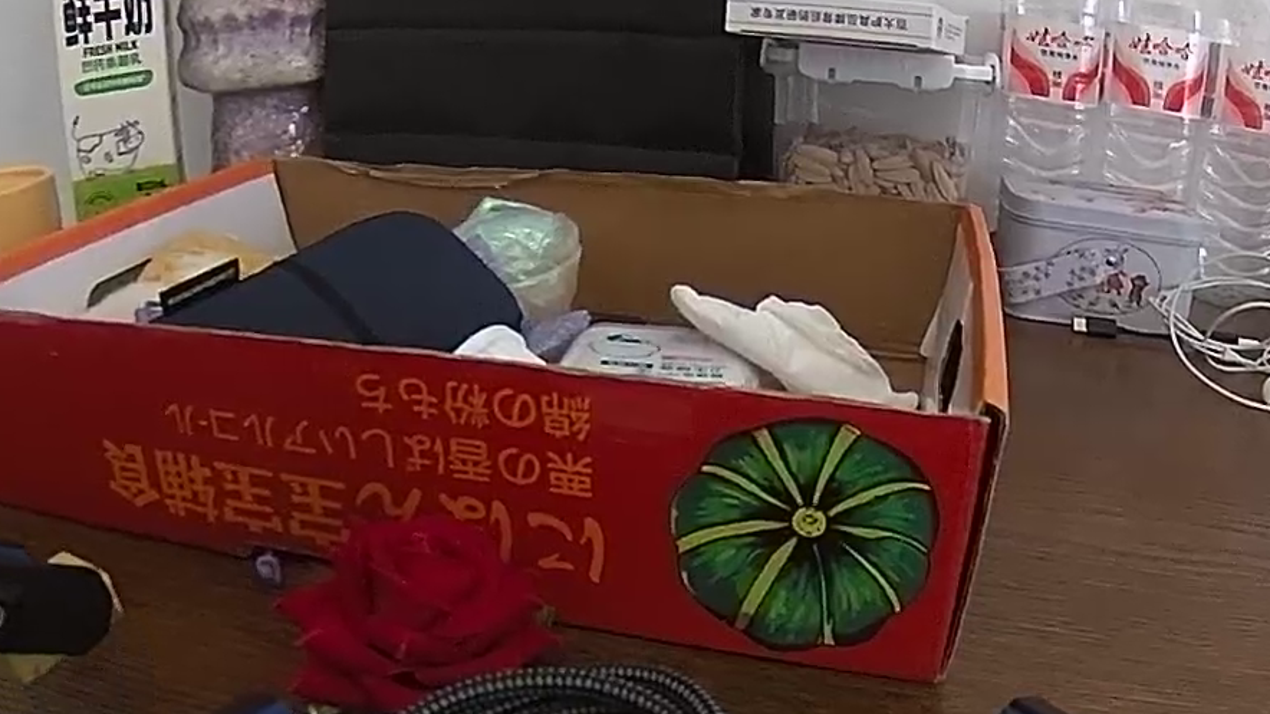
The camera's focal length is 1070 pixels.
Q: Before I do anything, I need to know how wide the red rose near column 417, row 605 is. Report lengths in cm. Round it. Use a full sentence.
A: The red rose near column 417, row 605 is roughly 5 cm across.
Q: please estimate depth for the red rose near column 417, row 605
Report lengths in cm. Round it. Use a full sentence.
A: The red rose near column 417, row 605 has a depth from the camera of 22 cm.
